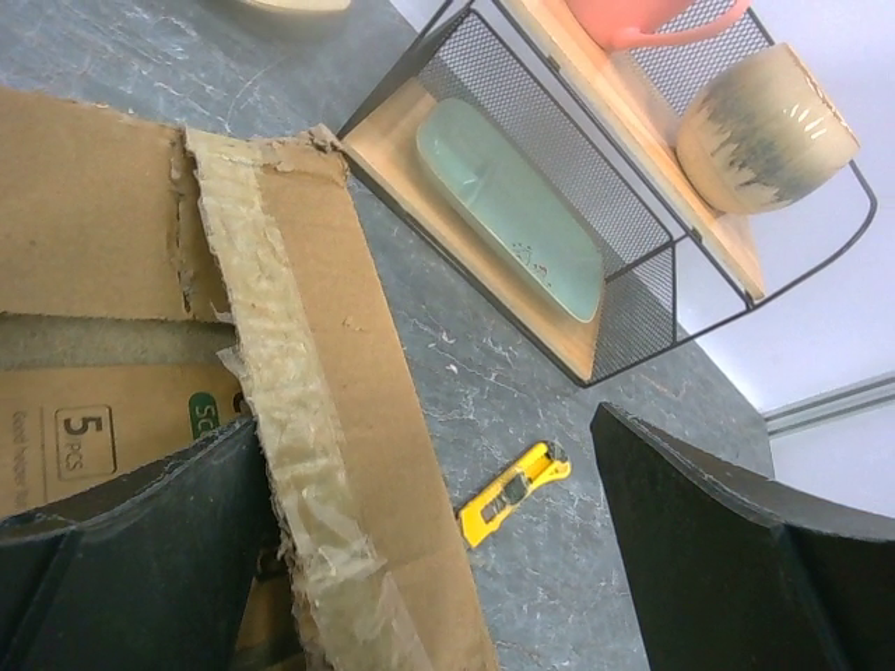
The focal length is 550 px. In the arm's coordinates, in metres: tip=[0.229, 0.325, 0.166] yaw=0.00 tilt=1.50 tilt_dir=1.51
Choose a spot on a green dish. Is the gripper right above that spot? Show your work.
Green dish: pixel (483, 175)
Spot straight below the gripper: (411, 428)
Error right in the image ≈ 0.141 m
Error up in the image ≈ 0.324 m
Image right, in the arm's axes = (cos(yaw), sin(yaw)) = (cos(0.00), sin(0.00)) = (1.000, 0.000)
Image up, in the arm's axes = (-sin(yaw), cos(yaw)) = (0.000, 1.000)
Move = error right · image right + error up · image up = 0.141 · (1.000, 0.000) + 0.324 · (0.000, 1.000) = (0.141, 0.324) m
Goal = tip + move = (0.229, 0.325) + (0.141, 0.324) = (0.370, 0.649) m
Distance to move = √(0.141² + 0.324²) = 0.353 m
Lined up (within 0.02 m)? 0.353 ≥ 0.02, so no
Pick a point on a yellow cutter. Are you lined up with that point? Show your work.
Yellow cutter: pixel (546, 464)
Spot straight below the gripper: (411, 428)
Error right in the image ≈ 0.219 m
Error up in the image ≈ 0.086 m (as if seen from straight overhead; perspective puts the point's pixel below the landing spot)
Image right, in the arm's axes = (cos(yaw), sin(yaw)) = (cos(0.00), sin(0.00)) = (1.000, 0.000)
Image up, in the arm's axes = (-sin(yaw), cos(yaw)) = (0.000, 1.000)
Move = error right · image right + error up · image up = 0.219 · (1.000, 0.000) + 0.086 · (0.000, 1.000) = (0.219, 0.086) m
Goal = tip + move = (0.229, 0.325) + (0.219, 0.086) = (0.448, 0.411) m
Distance to move = √(0.219² + 0.086²) = 0.235 m
Lined up (within 0.02 m)? 0.235 ≥ 0.02, so no
